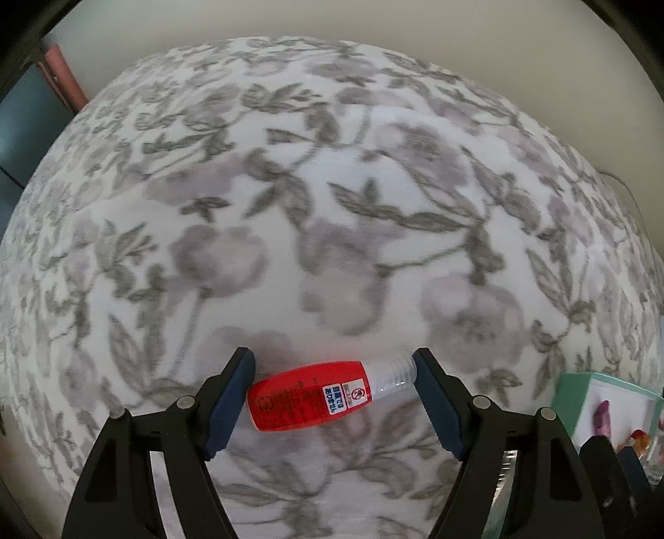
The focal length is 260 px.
Operator: Range to the spot at (411, 167)?
Robot: The depth at the spot at (411, 167) is 15.4 cm.
Operator: distance from the spot at (142, 355) to the spot at (411, 167)?
Robot: The vector from the spot at (142, 355) to the spot at (411, 167) has a length of 21.4 cm.
Operator: The spot at (441, 417) — depth?
Robot: The distance from the camera to the spot at (441, 417) is 7.3 cm.
Operator: Depth reading at the spot at (443, 223)?
Robot: The distance from the camera to the spot at (443, 223) comes out to 14.4 cm.
Operator: which one closer to camera, the spot at (137, 152) or the spot at (490, 335)?
Robot: Comparing the spot at (137, 152) with the spot at (490, 335), the nearer to the camera is the spot at (490, 335).
Operator: Depth estimate for the spot at (266, 491), please.
Robot: The depth of the spot at (266, 491) is 10.4 cm.
Operator: Give me the range from the camera to the spot at (142, 355).
Robot: Looking through the camera, the spot at (142, 355) is about 12.3 cm away.
